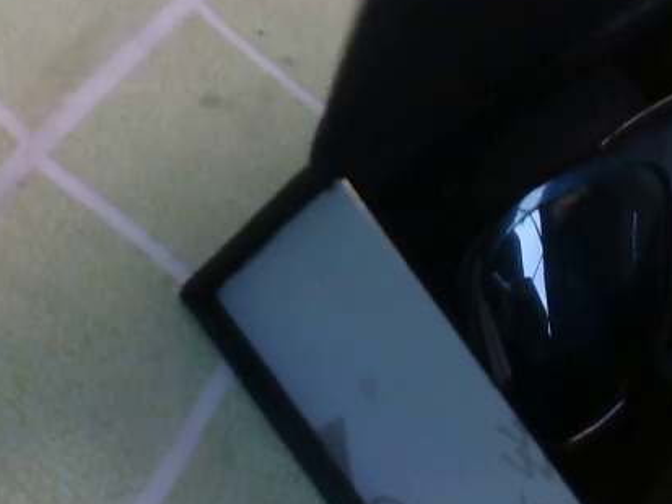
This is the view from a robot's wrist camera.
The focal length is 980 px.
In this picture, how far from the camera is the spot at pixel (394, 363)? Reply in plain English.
I'd estimate 12.2 centimetres.
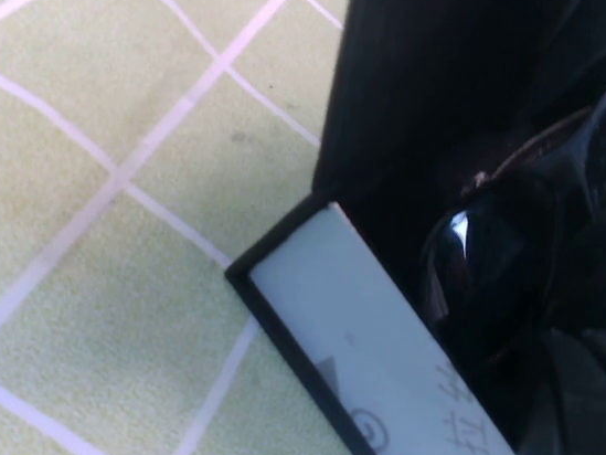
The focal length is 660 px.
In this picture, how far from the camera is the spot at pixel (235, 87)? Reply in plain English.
I'd estimate 16.8 centimetres.
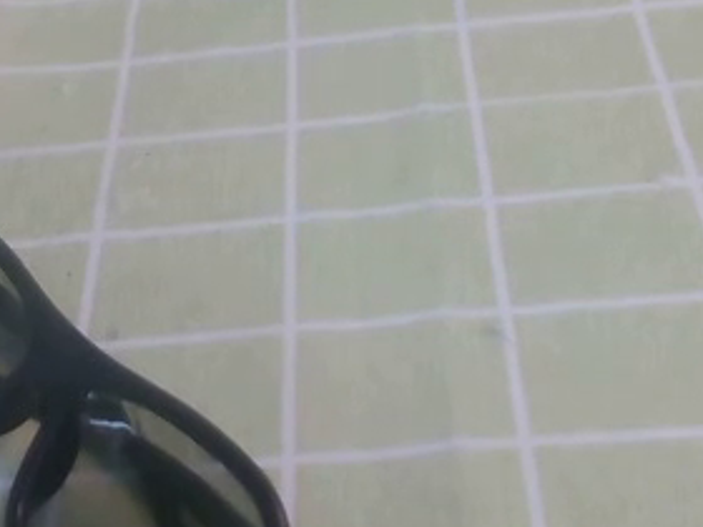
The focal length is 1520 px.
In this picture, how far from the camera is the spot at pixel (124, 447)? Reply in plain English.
I'd estimate 32.1 centimetres.
